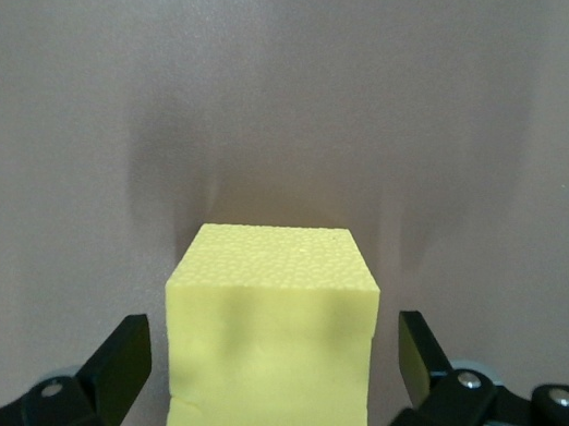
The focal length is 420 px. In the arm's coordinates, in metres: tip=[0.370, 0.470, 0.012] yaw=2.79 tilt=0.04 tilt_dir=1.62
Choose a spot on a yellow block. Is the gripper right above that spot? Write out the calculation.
Yellow block: pixel (271, 305)
Going straight down, the gripper lands at: (274, 319)
Error right in the picture ≈ 0.002 m
Error up in the picture ≈ 0.030 m
Picture right, in the arm's axes = (cos(yaw), sin(yaw)) = (cos(2.79), sin(2.79)) = (-0.939, 0.344)
Picture up, in the arm's axes = (-sin(yaw), cos(yaw)) = (-0.344, -0.939)
Move = error right · picture right + error up · picture up = 0.002 · (-0.939, 0.344) + 0.030 · (-0.344, -0.939) = (-0.012, -0.027) m
New position = tip + move = (0.370, 0.470) + (-0.012, -0.027) = (0.358, 0.443) m
Length of the move = √((-0.012)² + (-0.027)²) = 0.030 m
Lined up (within 0.02 m)? 0.030 ≥ 0.02, so no
